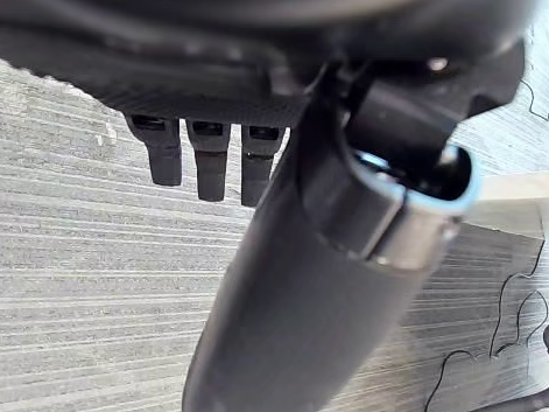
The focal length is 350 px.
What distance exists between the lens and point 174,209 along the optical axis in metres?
0.653

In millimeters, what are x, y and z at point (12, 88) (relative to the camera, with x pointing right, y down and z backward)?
(-390, -175, -525)

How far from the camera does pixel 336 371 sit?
68 mm

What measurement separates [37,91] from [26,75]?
0.027 m

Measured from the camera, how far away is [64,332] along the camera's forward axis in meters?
0.557

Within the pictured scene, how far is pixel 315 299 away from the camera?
61 mm

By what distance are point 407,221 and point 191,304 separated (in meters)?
0.668

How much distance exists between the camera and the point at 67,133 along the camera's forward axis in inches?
22.15

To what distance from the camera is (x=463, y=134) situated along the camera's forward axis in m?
1.263

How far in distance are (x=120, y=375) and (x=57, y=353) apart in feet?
0.356

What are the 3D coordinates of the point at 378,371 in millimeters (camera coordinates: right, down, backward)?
(272, 436, -934)

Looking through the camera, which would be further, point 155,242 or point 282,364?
point 155,242

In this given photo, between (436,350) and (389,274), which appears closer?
(389,274)

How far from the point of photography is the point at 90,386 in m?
0.578

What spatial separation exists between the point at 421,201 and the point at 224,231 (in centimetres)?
67.1

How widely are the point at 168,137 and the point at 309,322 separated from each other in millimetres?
88

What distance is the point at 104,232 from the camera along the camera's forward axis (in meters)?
0.588

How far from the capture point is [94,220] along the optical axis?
0.582m

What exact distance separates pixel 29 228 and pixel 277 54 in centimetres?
60.9

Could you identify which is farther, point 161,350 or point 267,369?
point 161,350

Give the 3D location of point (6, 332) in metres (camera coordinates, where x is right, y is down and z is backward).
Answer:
(-0.394, 0.185, -0.515)

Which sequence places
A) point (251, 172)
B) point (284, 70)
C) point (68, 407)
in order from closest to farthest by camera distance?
point (284, 70)
point (251, 172)
point (68, 407)

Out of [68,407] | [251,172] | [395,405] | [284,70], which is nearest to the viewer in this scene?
[284,70]
